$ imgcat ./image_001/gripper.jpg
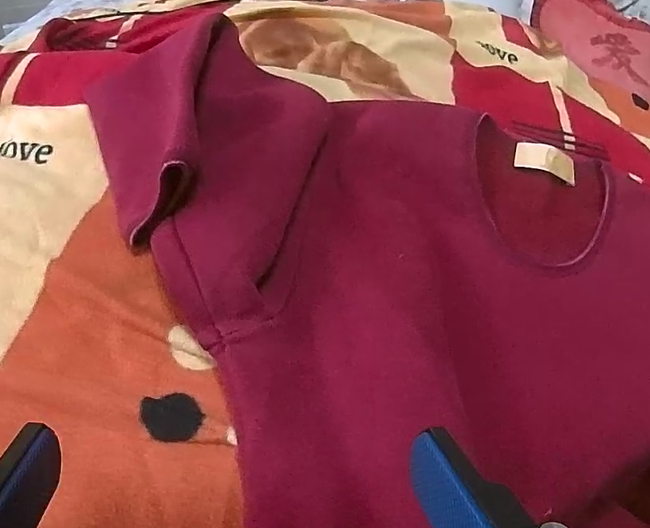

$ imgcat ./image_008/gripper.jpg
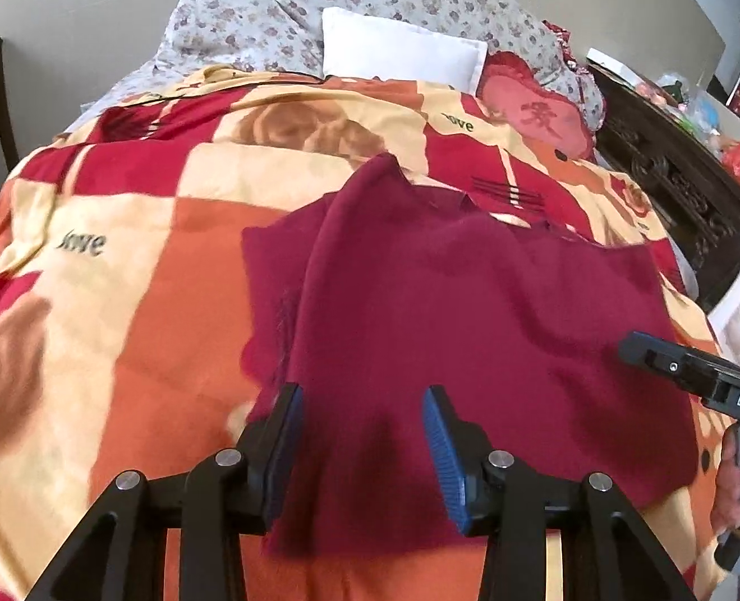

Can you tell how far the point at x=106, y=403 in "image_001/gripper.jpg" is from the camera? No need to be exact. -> 19cm
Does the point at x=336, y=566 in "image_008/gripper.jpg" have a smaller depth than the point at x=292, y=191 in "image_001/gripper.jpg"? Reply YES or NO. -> YES
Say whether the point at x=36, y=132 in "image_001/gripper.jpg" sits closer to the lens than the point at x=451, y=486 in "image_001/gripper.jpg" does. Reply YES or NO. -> NO
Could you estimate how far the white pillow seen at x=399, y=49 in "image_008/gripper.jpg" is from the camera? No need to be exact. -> 63cm
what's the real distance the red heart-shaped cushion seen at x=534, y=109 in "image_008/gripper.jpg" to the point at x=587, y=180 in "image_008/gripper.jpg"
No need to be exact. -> 35cm
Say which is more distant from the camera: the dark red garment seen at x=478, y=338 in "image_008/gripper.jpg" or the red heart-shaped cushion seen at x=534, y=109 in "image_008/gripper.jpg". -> the red heart-shaped cushion
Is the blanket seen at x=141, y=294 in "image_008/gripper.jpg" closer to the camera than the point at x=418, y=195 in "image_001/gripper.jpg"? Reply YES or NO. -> YES
